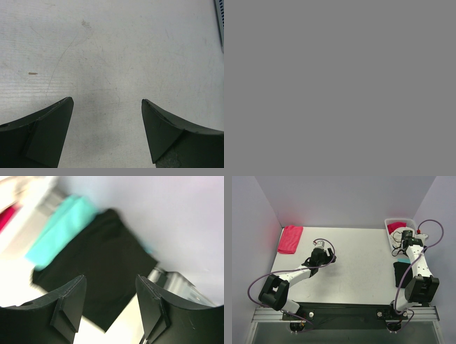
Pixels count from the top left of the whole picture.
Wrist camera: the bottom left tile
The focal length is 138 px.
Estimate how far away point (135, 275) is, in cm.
33.9
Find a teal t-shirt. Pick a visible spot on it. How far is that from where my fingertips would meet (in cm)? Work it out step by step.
Where the fingertips would meet: pixel (108, 276), depth ≈ 14.9 cm
Teal t-shirt: pixel (59, 232), depth ≈ 29.2 cm
Forward = object depth − fingertip depth = 29.2 − 14.9 = 14.3 cm
Right of the fingertips ≈ -10.7 cm
Down from the fingertips ≈ -7.7 cm
Straight-line distance = √(forward² + right² + down²) = √(14.3² + (-10.7)² + (-7.7)²) = 19.4 cm
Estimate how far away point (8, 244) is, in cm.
27.7
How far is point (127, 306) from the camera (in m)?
0.374
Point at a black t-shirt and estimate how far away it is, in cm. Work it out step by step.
Position in the image: (101, 253)
Opposite edges: (69, 242), (134, 294)
Apparent size = √((134 − 69)² + (294 − 242)²) = 83 px
True size ≈ 19.2 cm
Depth = focal length × true size / apparent size = 138 × 19.2 / 83 = 31.9 cm
